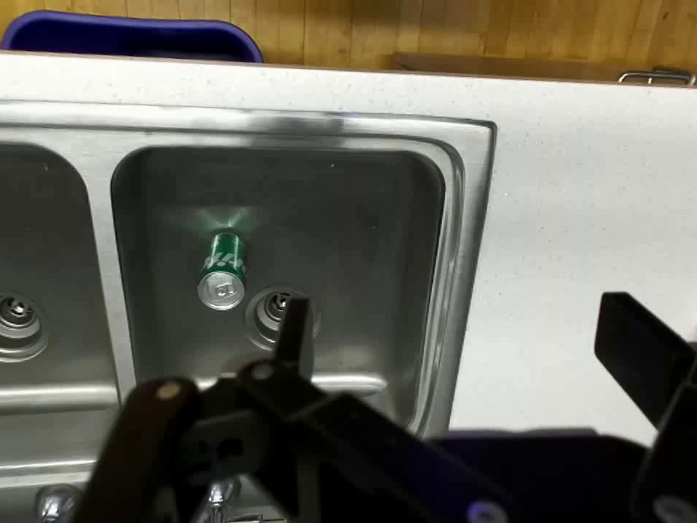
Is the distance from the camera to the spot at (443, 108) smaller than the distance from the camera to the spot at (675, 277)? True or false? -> true
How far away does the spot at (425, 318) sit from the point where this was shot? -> 26 in
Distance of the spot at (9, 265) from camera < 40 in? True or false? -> true
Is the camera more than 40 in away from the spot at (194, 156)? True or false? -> false
